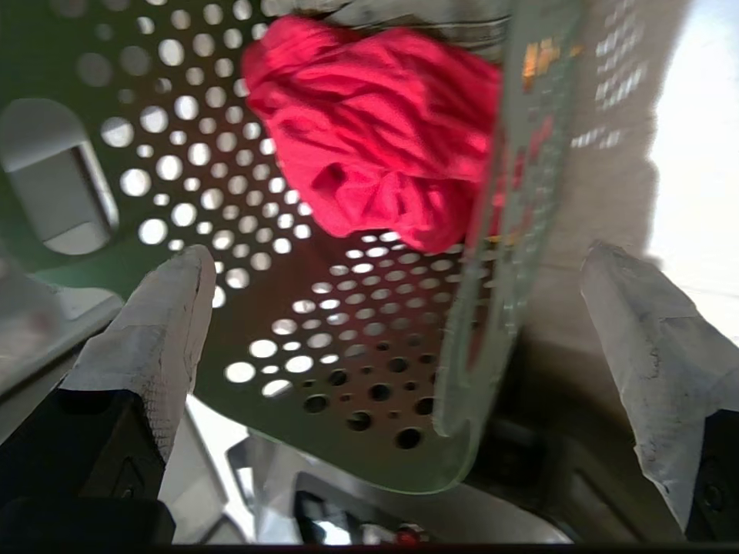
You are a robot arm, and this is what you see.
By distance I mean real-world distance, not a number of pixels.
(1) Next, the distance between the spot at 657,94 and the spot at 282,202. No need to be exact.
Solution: approx. 315 millimetres
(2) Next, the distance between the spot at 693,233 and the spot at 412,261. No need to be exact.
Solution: approx. 243 millimetres
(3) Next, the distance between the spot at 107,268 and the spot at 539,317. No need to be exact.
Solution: approx. 419 millimetres
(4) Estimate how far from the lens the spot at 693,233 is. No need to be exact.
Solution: approx. 417 millimetres
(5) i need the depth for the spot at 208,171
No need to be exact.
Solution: approx. 400 millimetres
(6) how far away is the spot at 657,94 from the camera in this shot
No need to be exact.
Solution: approx. 371 millimetres
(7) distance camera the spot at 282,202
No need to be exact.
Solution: approx. 459 millimetres
